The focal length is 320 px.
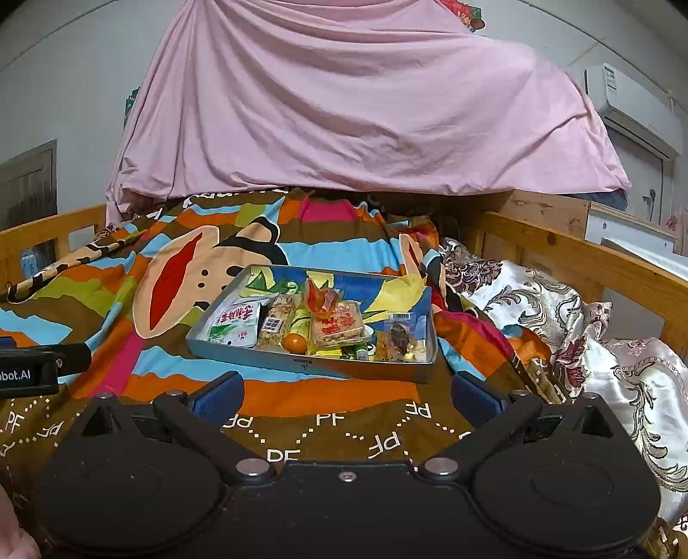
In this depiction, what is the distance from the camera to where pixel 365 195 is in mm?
820

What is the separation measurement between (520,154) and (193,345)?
806 millimetres

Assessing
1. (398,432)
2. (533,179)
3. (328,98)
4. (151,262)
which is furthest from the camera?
(328,98)

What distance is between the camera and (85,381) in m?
0.297

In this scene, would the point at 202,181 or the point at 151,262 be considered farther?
the point at 202,181

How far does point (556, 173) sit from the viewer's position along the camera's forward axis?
630 millimetres

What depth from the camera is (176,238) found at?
630 millimetres

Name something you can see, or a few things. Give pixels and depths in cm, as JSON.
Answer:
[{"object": "metal snack tray", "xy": [301, 366], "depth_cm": 40.9}, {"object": "floral quilt", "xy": [559, 310], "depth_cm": 41.0}, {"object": "wooden-railed bed", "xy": [572, 254], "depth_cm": 44.6}]

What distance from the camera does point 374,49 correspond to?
683 millimetres

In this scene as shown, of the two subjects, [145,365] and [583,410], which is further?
[145,365]

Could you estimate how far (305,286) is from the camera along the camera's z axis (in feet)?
1.998

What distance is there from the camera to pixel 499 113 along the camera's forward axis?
2.145 ft

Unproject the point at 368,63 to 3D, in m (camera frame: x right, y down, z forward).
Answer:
(0.054, -0.631, 0.704)

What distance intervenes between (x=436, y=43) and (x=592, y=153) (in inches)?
19.88

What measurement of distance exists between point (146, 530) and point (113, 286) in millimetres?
630

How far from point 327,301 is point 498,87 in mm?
693

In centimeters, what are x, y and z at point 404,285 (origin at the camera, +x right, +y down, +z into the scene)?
(10.5, -2.1, 59.5)

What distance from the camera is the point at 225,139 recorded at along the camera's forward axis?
0.829 m
